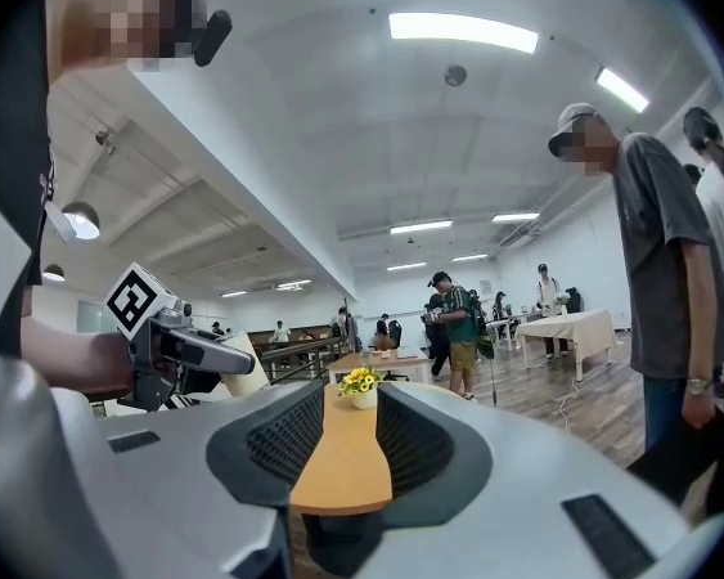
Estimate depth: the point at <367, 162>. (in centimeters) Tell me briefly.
About 285 cm from the camera.
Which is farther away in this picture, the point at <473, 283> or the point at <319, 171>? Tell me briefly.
The point at <473, 283> is deeper.
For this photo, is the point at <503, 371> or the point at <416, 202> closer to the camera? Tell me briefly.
The closer one is the point at <503, 371>.
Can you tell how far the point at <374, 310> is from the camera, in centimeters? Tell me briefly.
About 594 cm from the camera.
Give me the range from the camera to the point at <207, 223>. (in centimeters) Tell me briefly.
It's about 338 cm away.
